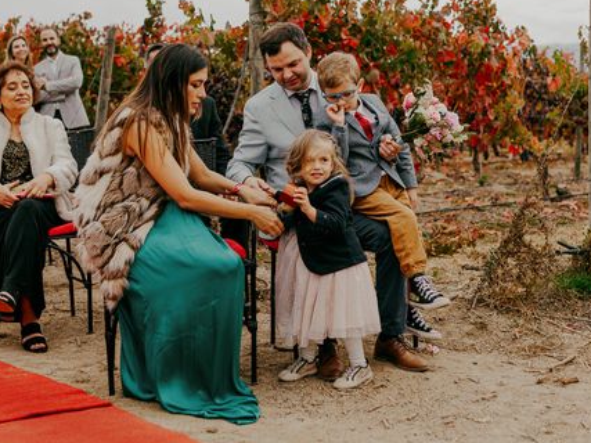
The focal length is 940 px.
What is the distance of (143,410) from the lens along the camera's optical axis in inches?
150

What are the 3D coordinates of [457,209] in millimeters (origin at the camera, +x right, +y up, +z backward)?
(1467, 106, -8481)

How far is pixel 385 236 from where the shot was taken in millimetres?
4365

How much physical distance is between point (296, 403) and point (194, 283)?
0.67 meters

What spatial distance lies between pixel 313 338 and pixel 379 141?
106cm

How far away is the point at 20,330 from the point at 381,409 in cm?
238

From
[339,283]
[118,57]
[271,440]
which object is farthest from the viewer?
[118,57]

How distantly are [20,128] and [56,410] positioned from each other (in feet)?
6.94

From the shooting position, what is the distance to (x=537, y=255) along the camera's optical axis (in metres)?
5.37

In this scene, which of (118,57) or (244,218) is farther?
(118,57)

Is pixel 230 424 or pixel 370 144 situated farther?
pixel 370 144

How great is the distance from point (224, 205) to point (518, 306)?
6.80ft

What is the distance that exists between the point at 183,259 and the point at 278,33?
3.89 feet

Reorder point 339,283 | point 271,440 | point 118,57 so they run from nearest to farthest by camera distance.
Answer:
point 271,440
point 339,283
point 118,57

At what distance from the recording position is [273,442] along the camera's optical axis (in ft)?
11.3

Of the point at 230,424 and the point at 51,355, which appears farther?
the point at 51,355

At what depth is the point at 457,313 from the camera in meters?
5.36

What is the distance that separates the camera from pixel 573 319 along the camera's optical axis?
516 centimetres

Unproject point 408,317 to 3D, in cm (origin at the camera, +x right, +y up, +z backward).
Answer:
(57, -48, -473)

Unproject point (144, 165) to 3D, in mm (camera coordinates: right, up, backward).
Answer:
(-651, 242, -4068)

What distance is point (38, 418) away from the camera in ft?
11.8

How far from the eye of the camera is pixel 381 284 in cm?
441

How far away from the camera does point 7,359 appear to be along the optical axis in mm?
4632
